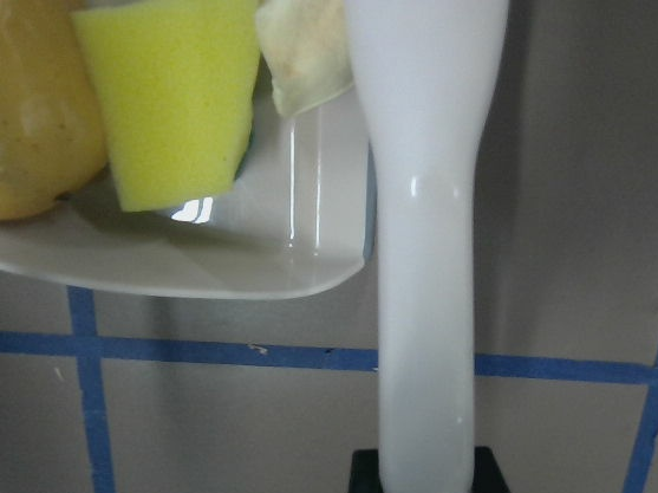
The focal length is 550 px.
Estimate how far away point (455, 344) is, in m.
0.136
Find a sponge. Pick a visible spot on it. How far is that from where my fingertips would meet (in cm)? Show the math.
Where the fingertips would meet: pixel (421, 483), depth ≈ 16.0 cm
Sponge: pixel (171, 64), depth ≈ 16.8 cm
Forward = object depth − fingertip depth = 16.8 − 16.0 = 0.8 cm
Right of the fingertips ≈ -7.6 cm
Down from the fingertips ≈ -12.6 cm
Straight-line distance = √(forward² + right² + down²) = √(0.8² + (-7.6)² + (-12.6)²) = 14.7 cm
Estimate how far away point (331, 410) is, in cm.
23.3
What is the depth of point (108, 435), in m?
0.236
